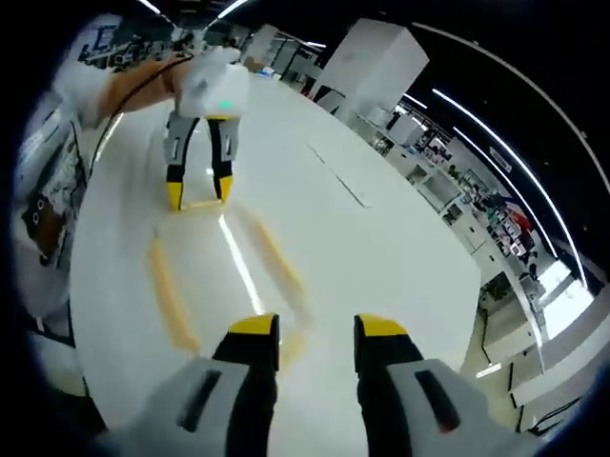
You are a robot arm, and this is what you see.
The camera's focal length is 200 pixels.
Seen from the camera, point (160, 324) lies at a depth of 5 inches.
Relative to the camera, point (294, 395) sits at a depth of 6 inches.
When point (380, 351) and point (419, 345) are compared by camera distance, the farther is point (419, 345).
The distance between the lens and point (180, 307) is 6 inches.
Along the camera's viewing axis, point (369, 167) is 30 inches out.
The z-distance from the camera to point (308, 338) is 8 inches.
